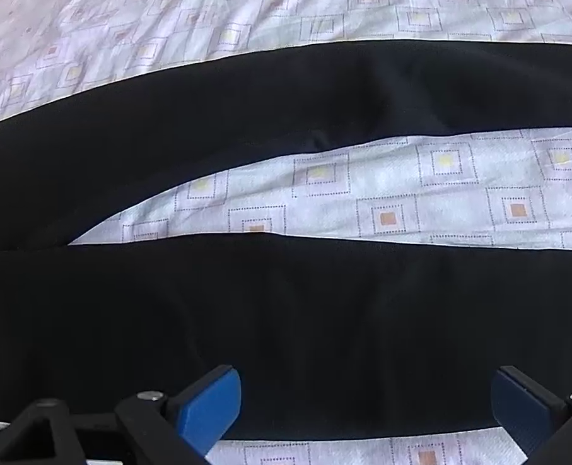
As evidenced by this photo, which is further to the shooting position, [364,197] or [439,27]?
[439,27]

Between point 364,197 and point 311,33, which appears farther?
point 311,33

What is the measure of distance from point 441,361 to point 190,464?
21.1 centimetres

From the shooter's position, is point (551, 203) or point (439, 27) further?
point (439, 27)

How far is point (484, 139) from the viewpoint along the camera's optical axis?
1.021 feet

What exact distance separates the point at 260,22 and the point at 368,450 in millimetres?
363

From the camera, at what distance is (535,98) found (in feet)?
1.035

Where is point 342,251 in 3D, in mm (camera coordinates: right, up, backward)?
(34, -11, -285)

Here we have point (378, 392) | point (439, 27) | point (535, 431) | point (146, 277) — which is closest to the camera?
point (535, 431)

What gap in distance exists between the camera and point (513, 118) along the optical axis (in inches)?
12.33

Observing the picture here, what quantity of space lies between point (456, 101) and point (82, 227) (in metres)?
0.294

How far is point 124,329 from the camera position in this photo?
0.288 meters

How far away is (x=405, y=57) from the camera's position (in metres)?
0.344

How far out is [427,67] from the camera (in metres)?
0.338

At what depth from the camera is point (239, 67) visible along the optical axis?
377 millimetres

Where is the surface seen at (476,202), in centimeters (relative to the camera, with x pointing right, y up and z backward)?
(12.4, 2.1, -29.1)

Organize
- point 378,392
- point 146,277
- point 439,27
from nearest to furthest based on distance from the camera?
point 378,392 → point 146,277 → point 439,27

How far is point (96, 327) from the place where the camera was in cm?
29.2

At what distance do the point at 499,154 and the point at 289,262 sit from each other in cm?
16.5

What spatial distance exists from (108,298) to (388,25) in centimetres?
31.3

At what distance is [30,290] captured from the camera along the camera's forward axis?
31.2cm

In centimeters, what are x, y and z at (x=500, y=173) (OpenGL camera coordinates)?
(14.5, 4.3, -29.7)

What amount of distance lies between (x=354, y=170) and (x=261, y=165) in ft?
0.214
